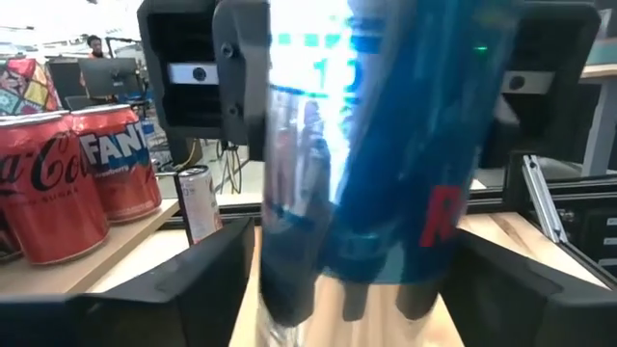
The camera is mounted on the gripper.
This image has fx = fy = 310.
Operator: Which way should the camera pan to push the red Coca-Cola can at pixel 56,222 further from the centre of the view, left or right?
Robot: Right
Operator: For a viewer looking at a mirror reflection of this photo, which item sits on the left-hand side, the red Coca-Cola can at pixel 56,222 or the blue can at pixel 388,66?
Robot: The blue can
